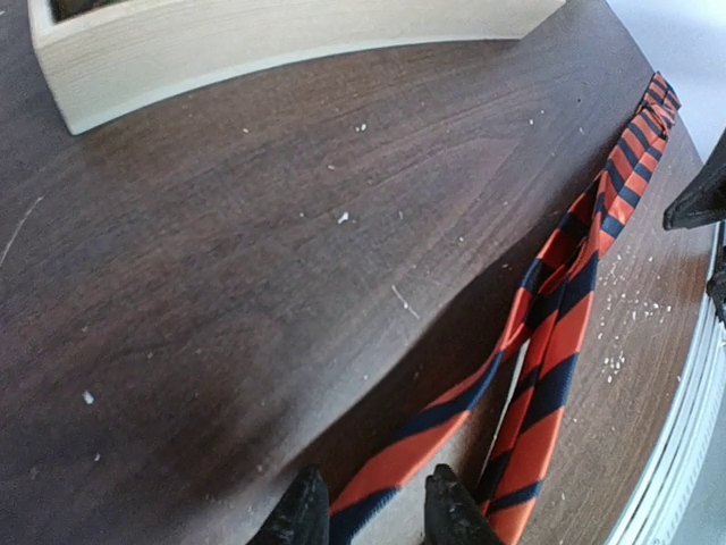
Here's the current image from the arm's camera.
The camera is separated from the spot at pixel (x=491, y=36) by 8.8in.
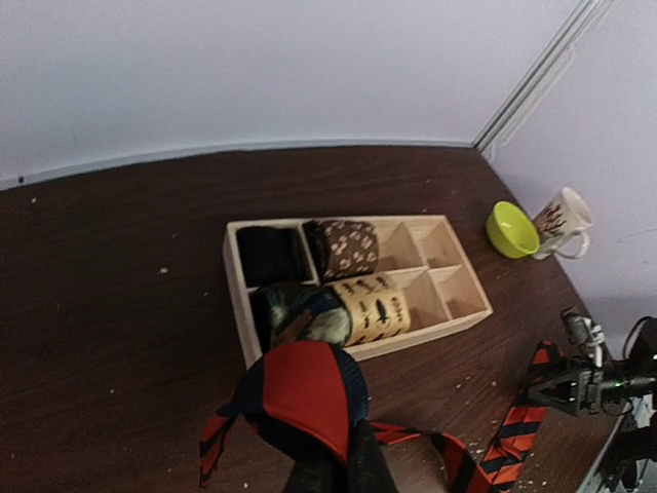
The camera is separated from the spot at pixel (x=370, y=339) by 12.9in.
